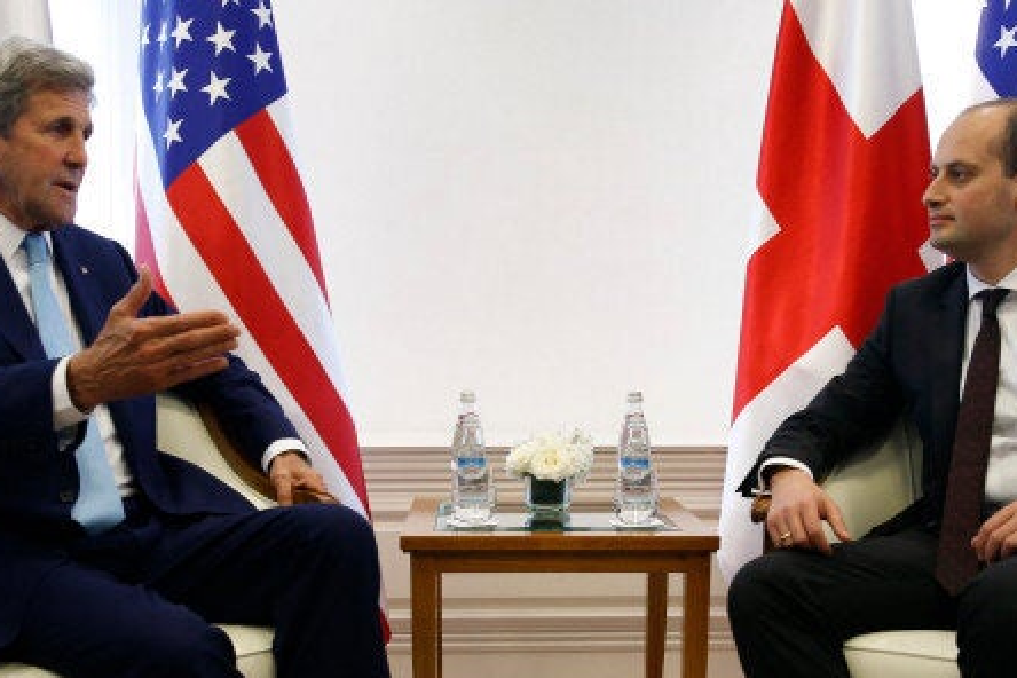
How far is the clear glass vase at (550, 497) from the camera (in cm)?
291.2
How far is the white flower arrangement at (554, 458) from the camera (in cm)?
285.8
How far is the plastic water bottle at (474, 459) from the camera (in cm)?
284.0
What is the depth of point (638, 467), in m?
2.865
